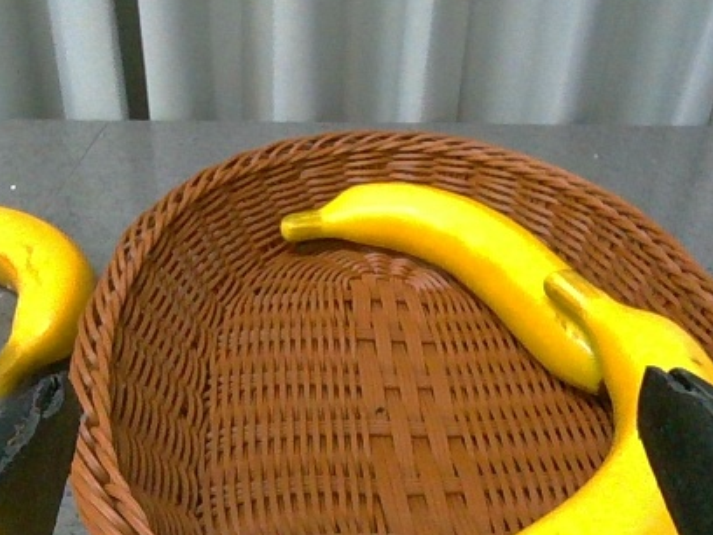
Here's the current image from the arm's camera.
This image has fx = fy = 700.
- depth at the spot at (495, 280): 35.0 centimetres
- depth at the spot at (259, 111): 64.0 centimetres
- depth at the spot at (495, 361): 33.8 centimetres
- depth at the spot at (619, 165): 58.4 centimetres
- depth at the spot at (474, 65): 64.8 centimetres
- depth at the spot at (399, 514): 26.2 centimetres
